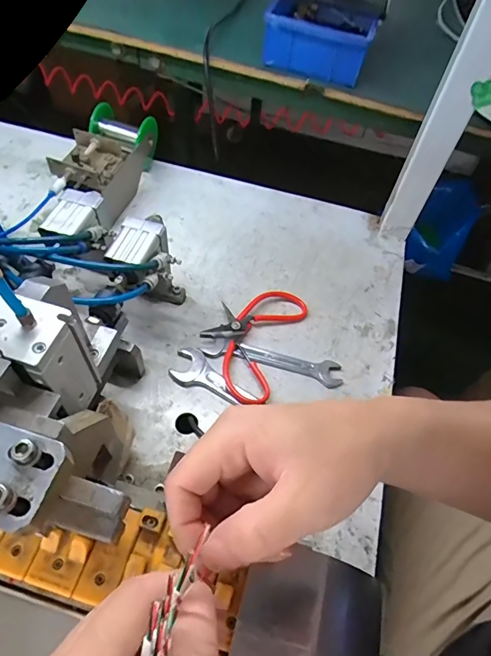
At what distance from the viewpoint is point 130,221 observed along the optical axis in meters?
0.436

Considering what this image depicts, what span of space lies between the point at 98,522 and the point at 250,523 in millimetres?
94

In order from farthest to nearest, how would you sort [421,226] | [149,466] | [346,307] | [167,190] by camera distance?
[421,226] → [167,190] → [346,307] → [149,466]

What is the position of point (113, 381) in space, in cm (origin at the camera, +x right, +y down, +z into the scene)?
(-13.9, 5.6, 44.5)

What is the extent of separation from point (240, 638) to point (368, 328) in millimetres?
367

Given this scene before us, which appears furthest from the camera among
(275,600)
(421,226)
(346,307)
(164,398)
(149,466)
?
(421,226)

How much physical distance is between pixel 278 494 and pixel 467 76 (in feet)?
1.456

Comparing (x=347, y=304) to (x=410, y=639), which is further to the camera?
(x=347, y=304)

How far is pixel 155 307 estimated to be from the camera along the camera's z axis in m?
0.510

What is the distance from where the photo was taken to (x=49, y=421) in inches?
8.04

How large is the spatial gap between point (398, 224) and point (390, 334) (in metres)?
0.179

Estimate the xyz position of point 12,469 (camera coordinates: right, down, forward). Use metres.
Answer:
(-0.104, 0.063, 0.189)

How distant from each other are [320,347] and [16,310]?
33.0 cm

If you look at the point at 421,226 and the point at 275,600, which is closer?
the point at 275,600

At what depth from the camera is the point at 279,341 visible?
0.490 m

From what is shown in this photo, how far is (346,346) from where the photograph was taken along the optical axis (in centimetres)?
49.3

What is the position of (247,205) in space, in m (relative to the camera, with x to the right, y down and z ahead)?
(0.003, -0.180, 0.623)

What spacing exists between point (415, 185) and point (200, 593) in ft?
1.725

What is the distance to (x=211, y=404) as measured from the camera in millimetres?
439

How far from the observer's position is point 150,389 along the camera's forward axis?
0.445 meters

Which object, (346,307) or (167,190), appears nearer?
(346,307)

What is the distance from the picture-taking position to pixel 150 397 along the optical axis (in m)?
0.440

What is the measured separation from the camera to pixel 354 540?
1.236 ft
